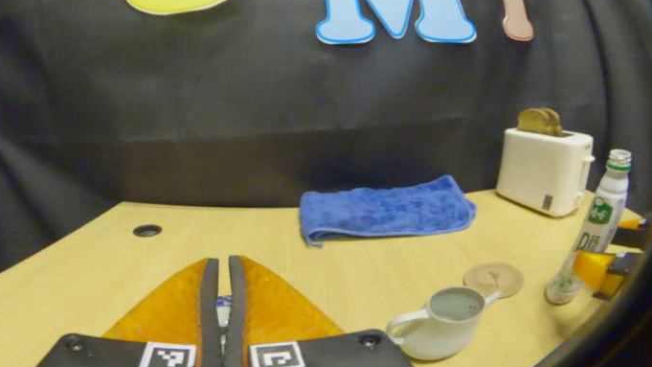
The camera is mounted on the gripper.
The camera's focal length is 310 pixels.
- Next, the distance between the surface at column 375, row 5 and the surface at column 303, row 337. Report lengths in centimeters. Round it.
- 67 centimeters
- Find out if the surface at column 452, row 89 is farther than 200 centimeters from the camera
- no
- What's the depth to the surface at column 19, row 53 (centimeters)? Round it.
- 37 centimeters
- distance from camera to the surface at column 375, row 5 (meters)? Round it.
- 0.54 meters
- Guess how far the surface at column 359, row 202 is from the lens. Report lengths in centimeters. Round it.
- 62 centimeters
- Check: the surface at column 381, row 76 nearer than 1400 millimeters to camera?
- yes
